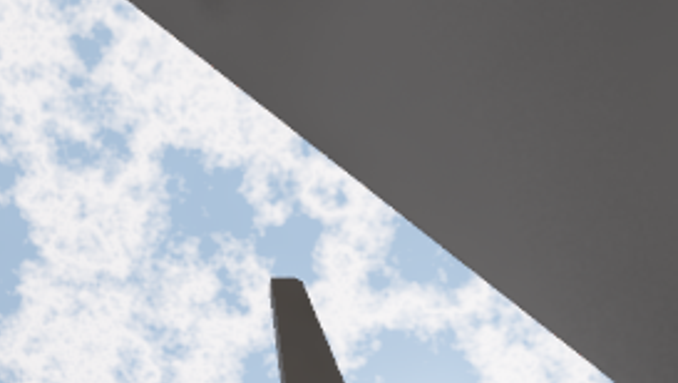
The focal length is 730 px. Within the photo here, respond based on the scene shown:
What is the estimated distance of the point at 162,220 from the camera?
0.19 metres

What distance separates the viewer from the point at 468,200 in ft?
0.65

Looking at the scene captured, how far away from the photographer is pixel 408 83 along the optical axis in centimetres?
18.6

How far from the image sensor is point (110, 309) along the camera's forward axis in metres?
0.20

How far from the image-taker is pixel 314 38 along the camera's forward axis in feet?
0.59

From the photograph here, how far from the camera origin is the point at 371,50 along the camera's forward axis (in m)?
0.18

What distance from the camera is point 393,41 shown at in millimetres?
183

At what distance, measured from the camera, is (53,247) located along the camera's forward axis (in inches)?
7.51

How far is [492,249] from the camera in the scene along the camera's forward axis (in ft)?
0.66

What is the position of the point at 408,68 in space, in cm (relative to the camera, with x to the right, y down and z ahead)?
(1.6, -3.1, 18.5)
